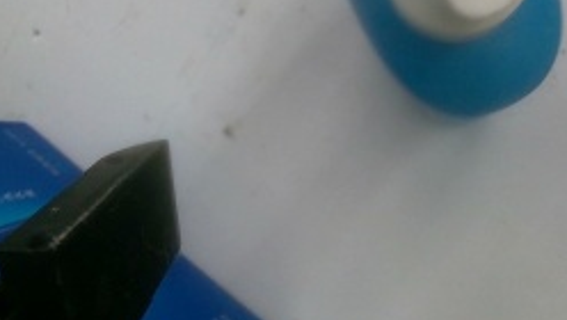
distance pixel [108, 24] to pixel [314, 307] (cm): 23
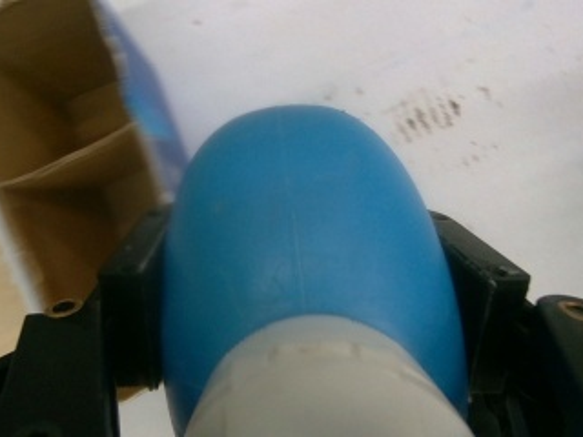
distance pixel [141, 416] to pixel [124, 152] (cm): 29
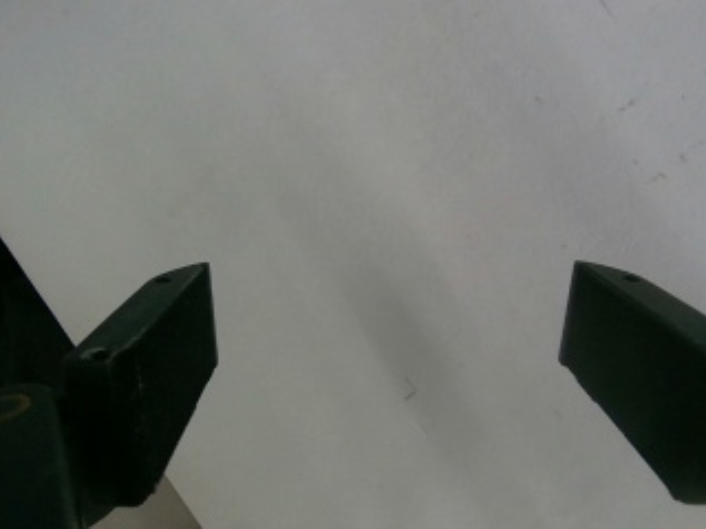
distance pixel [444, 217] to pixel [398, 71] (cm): 6
